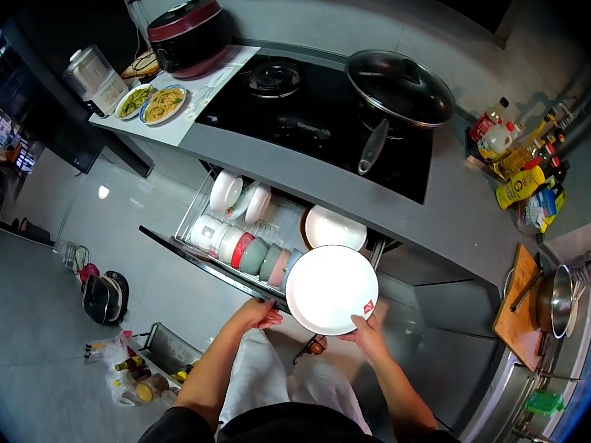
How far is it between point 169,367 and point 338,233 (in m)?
1.296

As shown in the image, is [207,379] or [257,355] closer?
[207,379]

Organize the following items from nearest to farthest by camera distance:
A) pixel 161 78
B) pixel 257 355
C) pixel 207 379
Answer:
pixel 207 379 < pixel 257 355 < pixel 161 78

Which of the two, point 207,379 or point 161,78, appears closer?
point 207,379

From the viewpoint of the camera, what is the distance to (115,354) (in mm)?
669

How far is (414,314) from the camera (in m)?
1.148

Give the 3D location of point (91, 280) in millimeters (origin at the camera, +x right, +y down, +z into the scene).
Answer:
(-1425, 399, 1070)

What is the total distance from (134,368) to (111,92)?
1314mm

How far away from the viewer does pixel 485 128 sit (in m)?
0.520

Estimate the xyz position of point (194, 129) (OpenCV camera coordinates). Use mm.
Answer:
(-325, -305, 648)

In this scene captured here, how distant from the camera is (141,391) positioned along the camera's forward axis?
0.617 metres

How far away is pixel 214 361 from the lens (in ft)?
1.082

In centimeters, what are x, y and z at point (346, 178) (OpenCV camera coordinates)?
(13.3, -11.2, 58.1)

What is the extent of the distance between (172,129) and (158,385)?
113.1 centimetres

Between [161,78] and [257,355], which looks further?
[161,78]

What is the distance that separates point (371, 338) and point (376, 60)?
70.9cm

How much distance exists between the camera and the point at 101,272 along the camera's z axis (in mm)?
1239

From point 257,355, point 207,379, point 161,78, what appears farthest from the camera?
point 161,78

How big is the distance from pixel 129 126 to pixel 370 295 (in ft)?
3.437

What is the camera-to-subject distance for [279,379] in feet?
1.575

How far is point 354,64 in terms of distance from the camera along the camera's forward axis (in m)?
0.504

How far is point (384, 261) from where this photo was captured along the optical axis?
1.233 m

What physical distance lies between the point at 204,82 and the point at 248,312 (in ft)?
2.742
